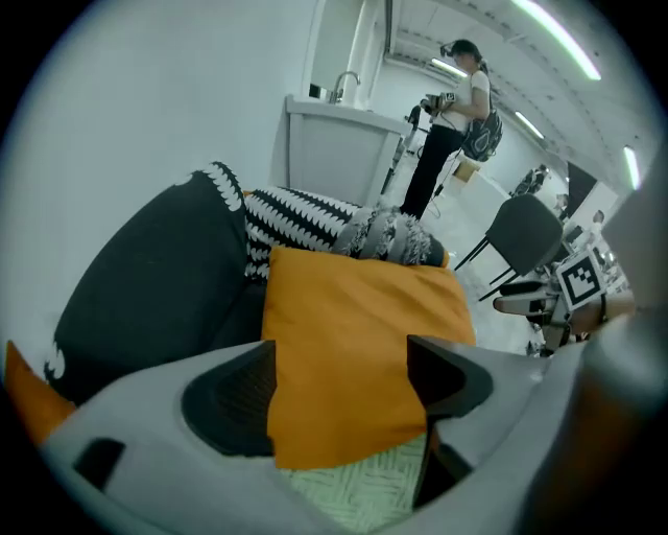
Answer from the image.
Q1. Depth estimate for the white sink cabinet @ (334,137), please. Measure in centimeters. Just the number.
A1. 53.7

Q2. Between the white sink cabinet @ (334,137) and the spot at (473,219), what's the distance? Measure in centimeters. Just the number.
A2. 245.9

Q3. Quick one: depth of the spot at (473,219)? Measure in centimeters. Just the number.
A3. 188.2

